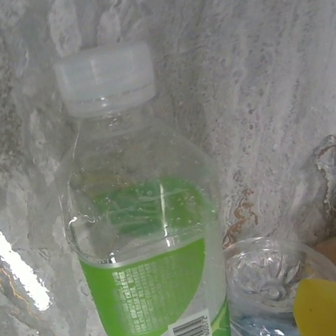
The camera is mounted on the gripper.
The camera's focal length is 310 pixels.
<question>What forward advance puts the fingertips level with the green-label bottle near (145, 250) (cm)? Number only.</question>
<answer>1.4</answer>
